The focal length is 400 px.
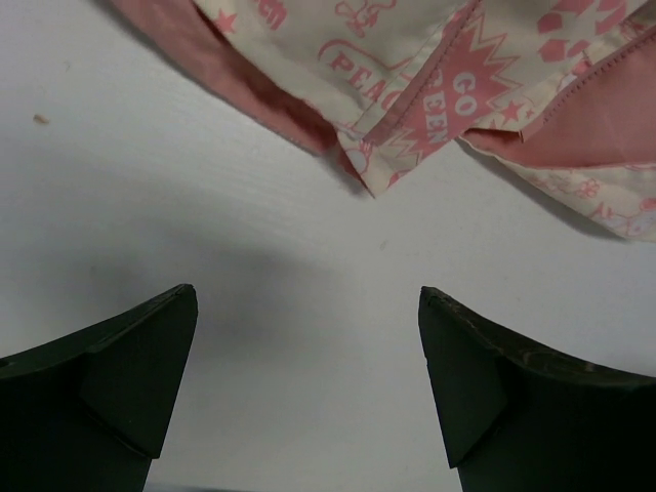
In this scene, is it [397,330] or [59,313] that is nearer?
[59,313]

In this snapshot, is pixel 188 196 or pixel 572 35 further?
pixel 188 196

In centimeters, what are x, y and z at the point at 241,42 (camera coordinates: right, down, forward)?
(-3.4, -8.9, 17.1)

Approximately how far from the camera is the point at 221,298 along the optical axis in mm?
242

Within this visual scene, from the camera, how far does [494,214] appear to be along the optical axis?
0.276 m

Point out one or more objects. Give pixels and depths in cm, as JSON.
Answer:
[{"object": "jacket", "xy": [410, 113], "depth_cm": 17.8}]

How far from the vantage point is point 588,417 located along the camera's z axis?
5.4 cm

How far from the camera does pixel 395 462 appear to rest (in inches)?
12.49

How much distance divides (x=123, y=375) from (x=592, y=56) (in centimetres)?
26.9

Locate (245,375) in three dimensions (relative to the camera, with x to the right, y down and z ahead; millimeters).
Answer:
(-49, 82, 261)

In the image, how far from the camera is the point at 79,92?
19.4 centimetres

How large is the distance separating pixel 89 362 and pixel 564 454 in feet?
0.290

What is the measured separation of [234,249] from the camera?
9.29 inches

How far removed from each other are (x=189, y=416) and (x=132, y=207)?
0.455 feet

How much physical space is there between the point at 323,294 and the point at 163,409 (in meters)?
0.149

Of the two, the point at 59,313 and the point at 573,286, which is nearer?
the point at 59,313

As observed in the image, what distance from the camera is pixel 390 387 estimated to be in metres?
0.294

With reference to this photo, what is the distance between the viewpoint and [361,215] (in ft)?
0.821
